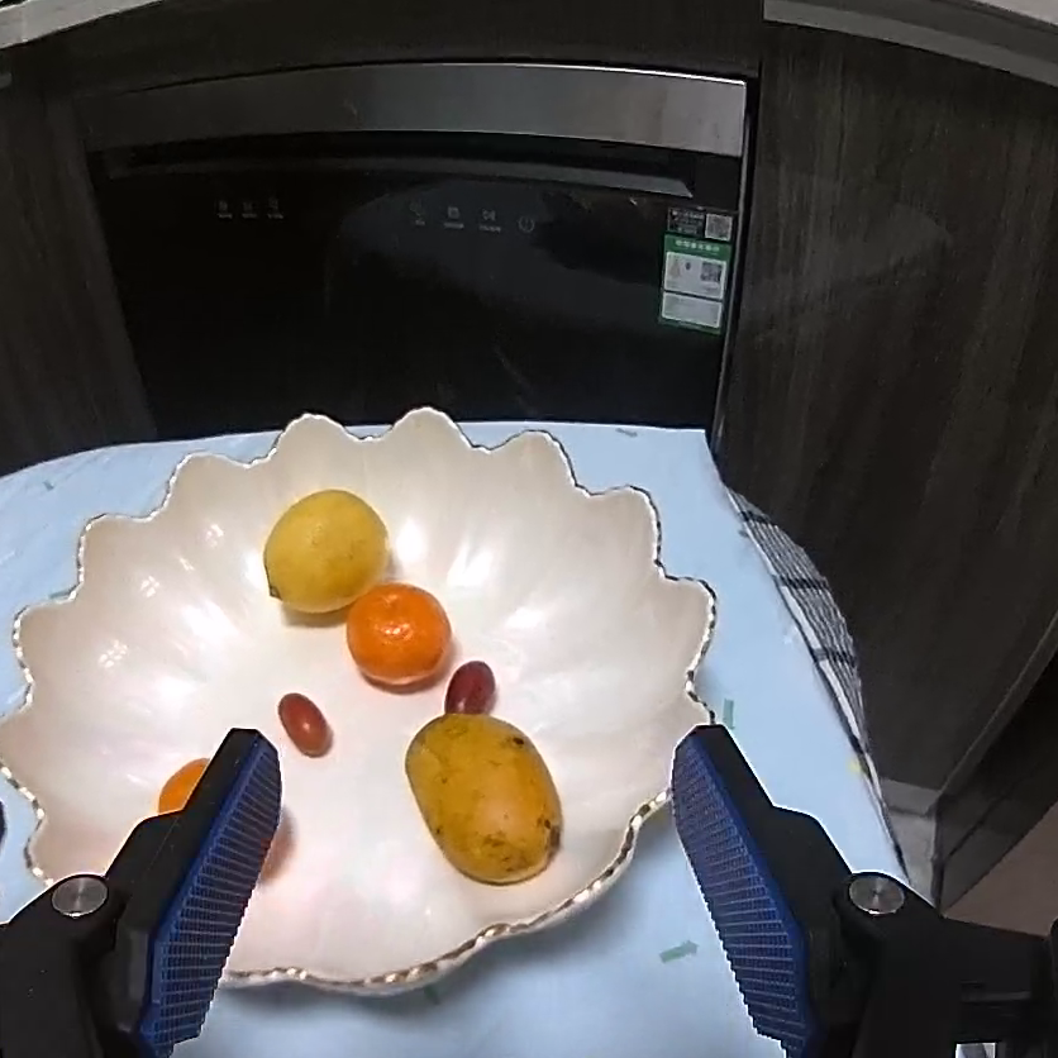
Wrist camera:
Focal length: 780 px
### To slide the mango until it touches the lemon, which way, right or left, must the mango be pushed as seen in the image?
left

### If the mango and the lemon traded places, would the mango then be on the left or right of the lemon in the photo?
left

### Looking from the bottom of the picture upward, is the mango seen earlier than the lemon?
yes

